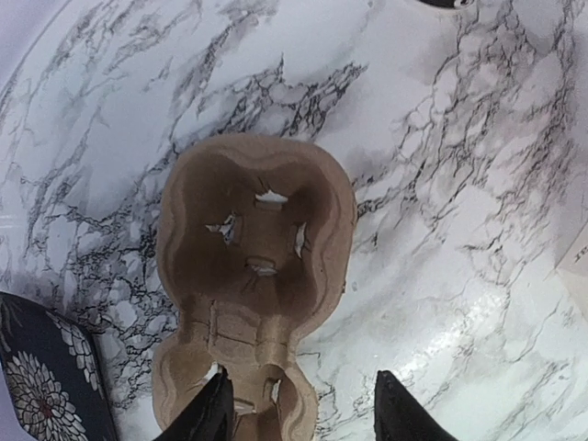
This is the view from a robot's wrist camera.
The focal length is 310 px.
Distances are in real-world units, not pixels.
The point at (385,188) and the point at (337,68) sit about 8.6 centimetres from each other.
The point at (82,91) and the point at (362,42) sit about 24.6 centimetres from each other.
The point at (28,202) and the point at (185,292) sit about 23.2 centimetres from each other.
